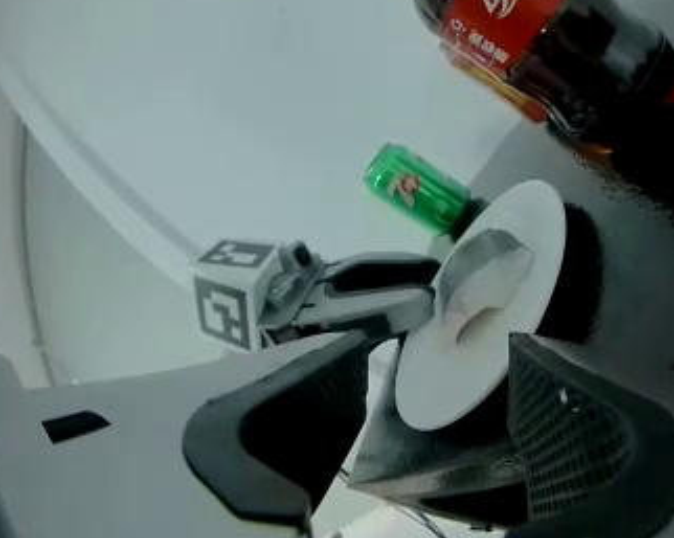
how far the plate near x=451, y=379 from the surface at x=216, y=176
Approximately 55.3 centimeters.
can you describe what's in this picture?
a black gripper is in the foreground while another gripper with a marker cube reaches a white plate with something pale on it, near a green 7up can and a bottle with a red label.
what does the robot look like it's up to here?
handling a white plate
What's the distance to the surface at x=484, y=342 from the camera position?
Approximately 15.1 centimeters.
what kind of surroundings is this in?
it's a plain area with pale, whitish surfaces and a dark grey surface on the right.
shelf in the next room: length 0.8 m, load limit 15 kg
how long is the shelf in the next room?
0.8 m
